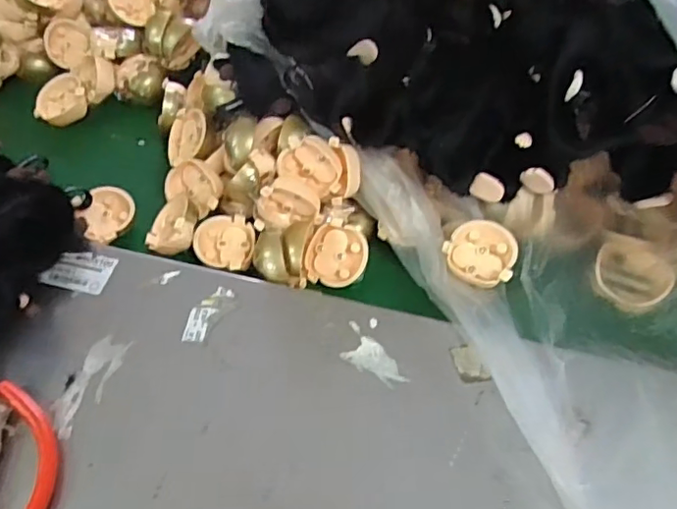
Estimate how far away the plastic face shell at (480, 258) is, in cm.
42.2
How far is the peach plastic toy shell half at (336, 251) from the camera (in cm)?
44.9
